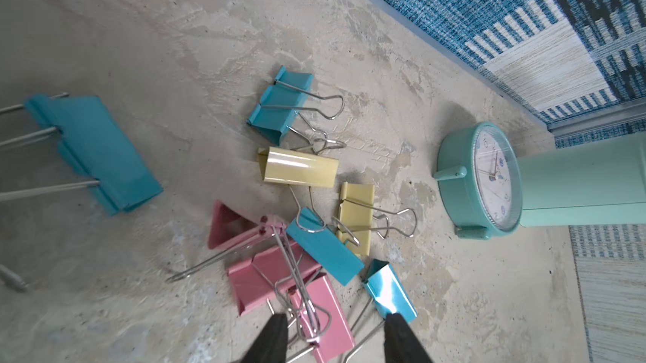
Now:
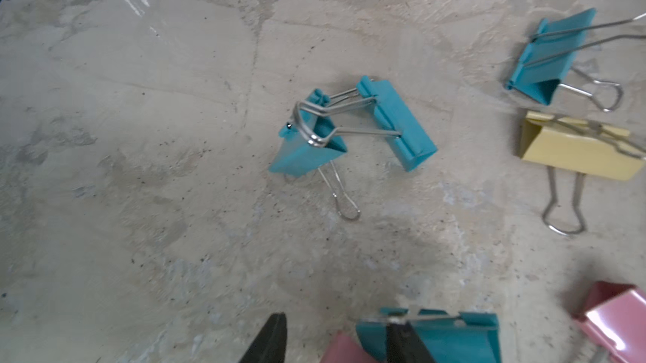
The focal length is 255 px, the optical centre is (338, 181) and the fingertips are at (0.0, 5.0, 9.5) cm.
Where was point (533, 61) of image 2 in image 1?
[268, 105]
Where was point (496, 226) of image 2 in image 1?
[226, 260]
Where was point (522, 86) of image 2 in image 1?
[257, 126]
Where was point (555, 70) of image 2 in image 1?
[279, 122]
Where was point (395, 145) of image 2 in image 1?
[94, 195]
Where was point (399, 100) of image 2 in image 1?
[113, 126]
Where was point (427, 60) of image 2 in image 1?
[166, 75]
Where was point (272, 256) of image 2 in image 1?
out of view
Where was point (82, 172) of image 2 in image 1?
out of view
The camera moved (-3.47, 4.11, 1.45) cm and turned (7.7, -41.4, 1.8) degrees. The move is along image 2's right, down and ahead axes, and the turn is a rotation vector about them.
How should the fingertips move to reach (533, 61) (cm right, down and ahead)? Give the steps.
In image 1: (268, 105)
Lens distortion: small
Corrected for the turn = (268, 105) rotated by (-7.7, 41.4, -1.8) degrees = (460, 138)
Parallax in y = 138 - 61 = 77 px
Pixels from centre = 138 - 181 = -43 px
Depth = (focal length * move down - pixels from centre * move ahead) / parallax = (255 * 4.11 - (-43) * 1.45) / 77 = (1048.05 - (-62.35)) / 77 = 1110.4 / 77 = 14.4 cm
Right of the camera ≈ 11.1 cm
Down from the camera ≈ -6.4 cm
Offset = (right, down, depth) - fingertips = (11.1, -6.4, 14.4) - (0.0, 5.0, 9.5) = (11.1, -11.4, 4.9) cm
Would closing now pinch that exact spot? no
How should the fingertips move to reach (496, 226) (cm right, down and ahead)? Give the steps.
In image 1: (226, 260)
Lens distortion: small
Corrected for the turn = (226, 260) rotated by (-7.7, 41.4, -1.8) degrees = (422, 297)
Parallax in x = 422 - 496 = -74 px
Pixels from centre = 422 - 338 = 84 px
Depth = (focal length * move right - pixels from centre * move ahead) / parallax = (255 * (-3.47) - 84 * 1.45) / (-74) = (-884.85 - 121.8) / (-74) = -1006.65 / (-74) = 13.6 cm
Right of the camera = (x - centre x) * depth / focal length = (496 - 338) * 13.6 / 255 = 8.4 cm
Down from the camera = (y - centre y) * depth / focal length = (226 - 181) * 13.6 / 255 = 2.4 cm
Offset = (right, down, depth) - fingertips = (8.4, 2.4, 13.6) - (0.0, 5.0, 9.5) = (8.4, -2.6, 4.1) cm
Would closing now pinch that exact spot? no
